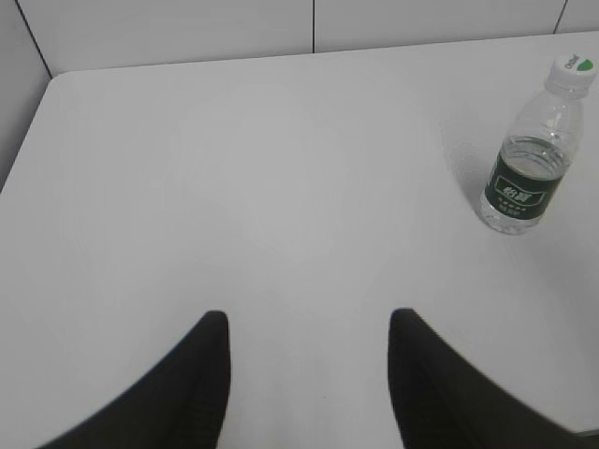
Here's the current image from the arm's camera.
How far do the fingertips need to slide left or right to match up with the cap? Give it in metres. Answer: 0.208 to the right
In the robot's wrist image, does the tool tip move up or down to aim at the cap? Answer: up
How far forward is the cap, measured from the fingertips along where the gripper points? Give it in metres. Answer: 0.277
